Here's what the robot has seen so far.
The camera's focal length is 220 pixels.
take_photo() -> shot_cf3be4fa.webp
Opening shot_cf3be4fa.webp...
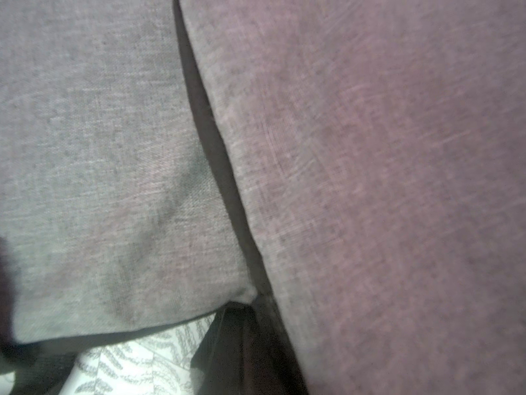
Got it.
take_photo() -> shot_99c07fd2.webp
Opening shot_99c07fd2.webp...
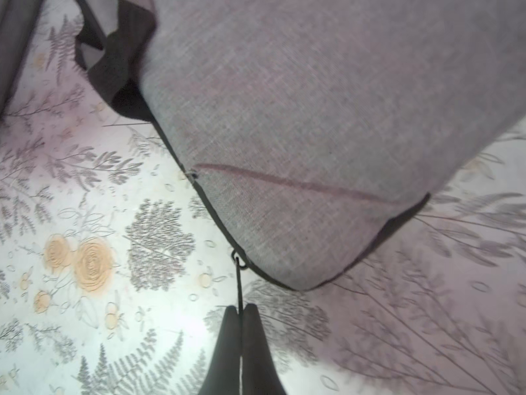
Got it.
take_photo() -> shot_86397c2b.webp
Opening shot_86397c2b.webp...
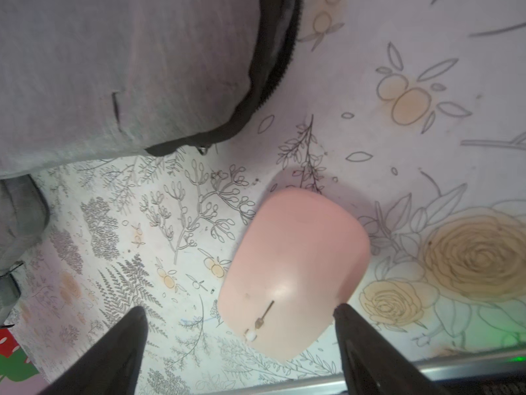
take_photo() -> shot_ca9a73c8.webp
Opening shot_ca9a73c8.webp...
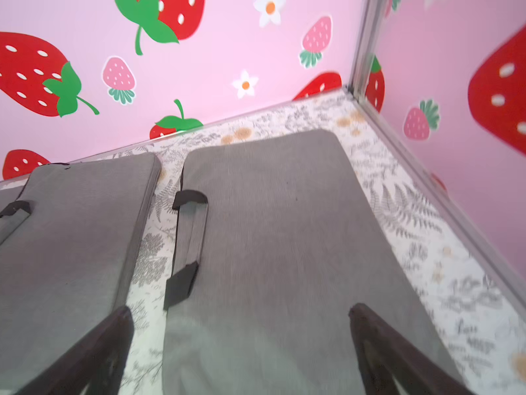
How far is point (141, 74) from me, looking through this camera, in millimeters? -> approximately 478 mm
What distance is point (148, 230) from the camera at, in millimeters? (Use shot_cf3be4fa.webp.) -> approximately 83 mm
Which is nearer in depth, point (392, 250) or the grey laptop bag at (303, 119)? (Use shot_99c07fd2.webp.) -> the grey laptop bag at (303, 119)
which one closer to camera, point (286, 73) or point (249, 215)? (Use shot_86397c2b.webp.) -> point (286, 73)
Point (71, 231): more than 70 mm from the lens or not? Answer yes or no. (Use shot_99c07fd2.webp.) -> yes
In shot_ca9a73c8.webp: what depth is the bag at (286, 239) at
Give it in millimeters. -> approximately 329 mm
